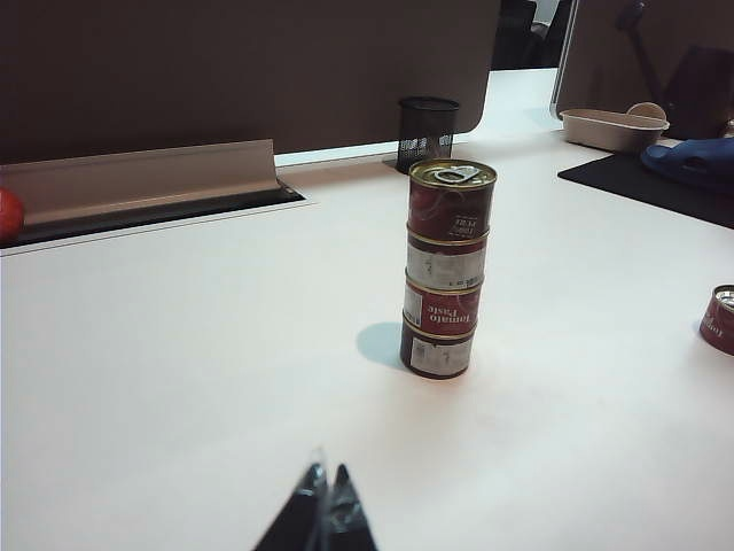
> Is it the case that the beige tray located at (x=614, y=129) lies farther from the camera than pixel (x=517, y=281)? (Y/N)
Y
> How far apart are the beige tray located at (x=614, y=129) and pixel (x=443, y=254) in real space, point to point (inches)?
29.9 in
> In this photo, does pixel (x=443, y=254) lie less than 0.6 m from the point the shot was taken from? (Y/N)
Y
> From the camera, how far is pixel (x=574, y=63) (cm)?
102.0 cm
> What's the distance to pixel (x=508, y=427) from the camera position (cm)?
33.1 cm
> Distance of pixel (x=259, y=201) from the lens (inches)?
25.8 in
